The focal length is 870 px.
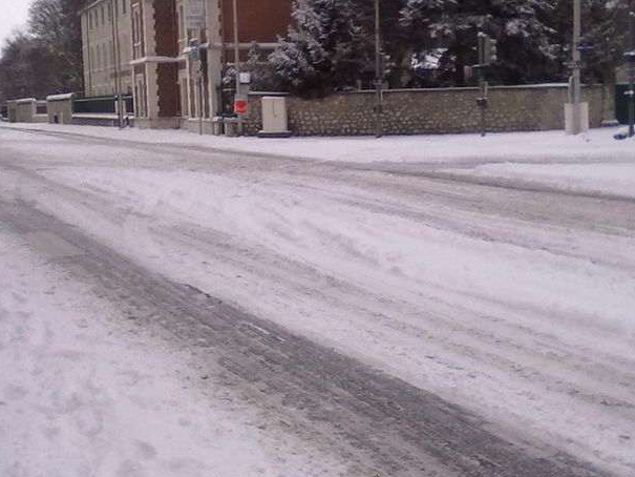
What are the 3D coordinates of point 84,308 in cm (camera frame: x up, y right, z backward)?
(-61, -204, -782)

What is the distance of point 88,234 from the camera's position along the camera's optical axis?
38.7 ft

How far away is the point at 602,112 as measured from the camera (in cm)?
3783

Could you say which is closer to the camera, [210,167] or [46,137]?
[210,167]

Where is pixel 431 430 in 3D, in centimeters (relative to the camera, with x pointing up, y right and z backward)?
(-109, 65, -494)

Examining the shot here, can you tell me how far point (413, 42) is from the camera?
3818 cm

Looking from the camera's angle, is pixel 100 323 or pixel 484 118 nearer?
pixel 100 323

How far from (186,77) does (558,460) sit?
51.3 metres

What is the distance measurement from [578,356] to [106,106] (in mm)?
67931

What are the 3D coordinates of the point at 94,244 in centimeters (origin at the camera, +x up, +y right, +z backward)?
(-7, -277, -1111)

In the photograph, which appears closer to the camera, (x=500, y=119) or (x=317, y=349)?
(x=317, y=349)

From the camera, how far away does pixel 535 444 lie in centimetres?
468

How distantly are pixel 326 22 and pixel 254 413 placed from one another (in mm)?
33472

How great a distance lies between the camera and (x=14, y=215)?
44.8ft

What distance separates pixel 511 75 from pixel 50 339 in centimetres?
3358

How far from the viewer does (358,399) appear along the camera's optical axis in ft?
17.9

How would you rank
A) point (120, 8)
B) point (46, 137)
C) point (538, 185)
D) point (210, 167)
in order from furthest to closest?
point (120, 8) > point (46, 137) > point (210, 167) > point (538, 185)

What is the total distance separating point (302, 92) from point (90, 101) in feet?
137

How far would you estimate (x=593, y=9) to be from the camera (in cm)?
4481

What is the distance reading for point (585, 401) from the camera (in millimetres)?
5269

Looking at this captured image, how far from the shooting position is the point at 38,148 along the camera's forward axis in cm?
3175

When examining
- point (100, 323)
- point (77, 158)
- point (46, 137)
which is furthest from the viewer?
point (46, 137)

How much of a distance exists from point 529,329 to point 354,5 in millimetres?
32582
